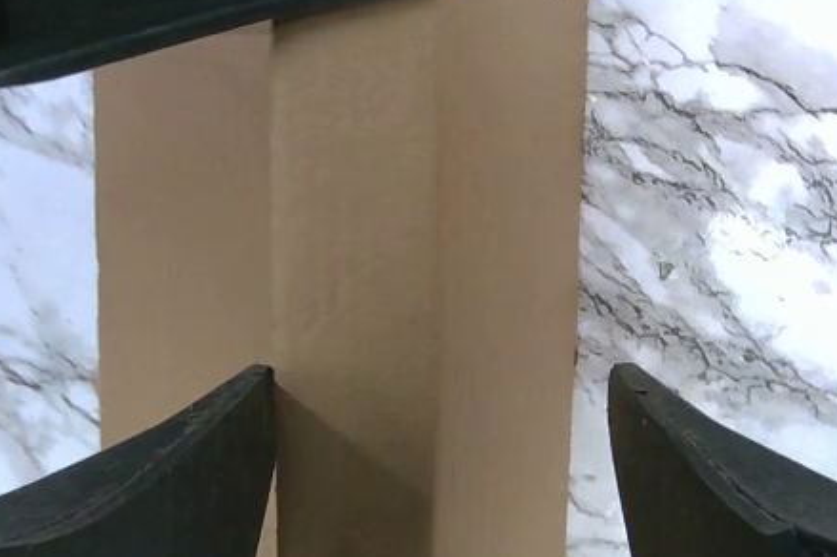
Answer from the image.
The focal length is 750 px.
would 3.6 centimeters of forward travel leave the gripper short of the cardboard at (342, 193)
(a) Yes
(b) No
(b) No
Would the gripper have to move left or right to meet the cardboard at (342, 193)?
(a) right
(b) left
(b) left
